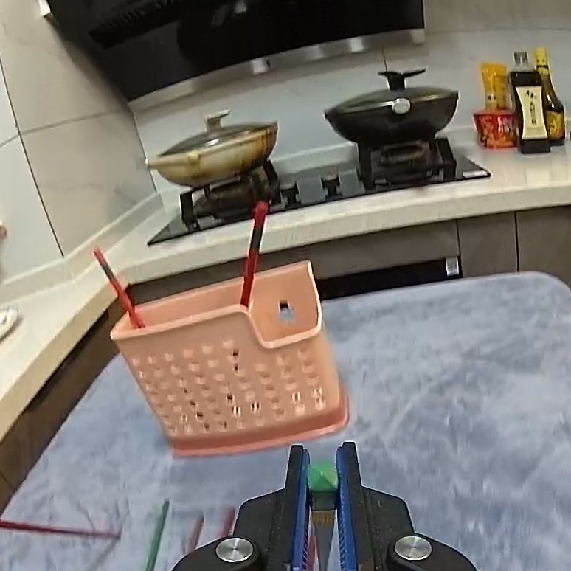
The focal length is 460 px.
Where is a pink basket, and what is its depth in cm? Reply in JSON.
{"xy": [229, 375], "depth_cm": 38.6}
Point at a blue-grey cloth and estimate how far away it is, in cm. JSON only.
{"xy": [496, 409], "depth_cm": 38.9}
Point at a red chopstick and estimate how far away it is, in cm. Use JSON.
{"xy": [249, 269], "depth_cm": 37.4}
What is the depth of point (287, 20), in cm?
98.1
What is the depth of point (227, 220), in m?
0.96
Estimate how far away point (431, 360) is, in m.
0.48
